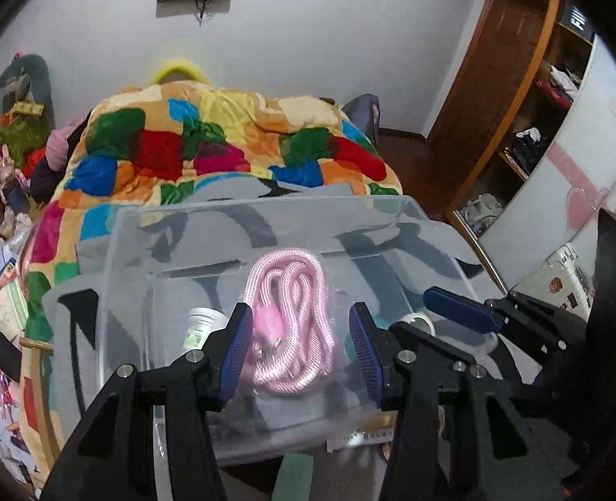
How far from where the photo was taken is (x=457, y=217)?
1.314 metres

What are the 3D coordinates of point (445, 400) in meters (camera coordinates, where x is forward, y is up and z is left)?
(0.062, -0.050, -0.046)

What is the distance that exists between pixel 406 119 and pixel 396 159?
52.7cm

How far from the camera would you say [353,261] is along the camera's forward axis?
253 millimetres

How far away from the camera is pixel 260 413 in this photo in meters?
0.146

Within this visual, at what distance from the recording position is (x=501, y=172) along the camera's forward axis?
115.8cm

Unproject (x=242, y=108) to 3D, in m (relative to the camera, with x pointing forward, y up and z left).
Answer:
(0.618, 0.415, 0.189)

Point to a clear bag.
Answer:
(290, 328)

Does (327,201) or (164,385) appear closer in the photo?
(164,385)

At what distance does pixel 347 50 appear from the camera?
123.5 centimetres

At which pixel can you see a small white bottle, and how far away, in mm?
(202, 325), 150 mm

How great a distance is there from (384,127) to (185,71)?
1.650 meters

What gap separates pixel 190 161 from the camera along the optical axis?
0.534 meters

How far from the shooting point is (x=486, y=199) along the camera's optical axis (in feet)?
4.128

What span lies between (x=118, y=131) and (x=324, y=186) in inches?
19.24

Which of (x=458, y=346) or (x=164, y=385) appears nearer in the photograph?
(x=164, y=385)

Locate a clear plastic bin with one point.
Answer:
[261, 224]

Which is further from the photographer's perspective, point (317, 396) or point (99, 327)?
point (317, 396)

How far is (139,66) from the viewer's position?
848 millimetres

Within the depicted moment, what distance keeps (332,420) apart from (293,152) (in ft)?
2.037
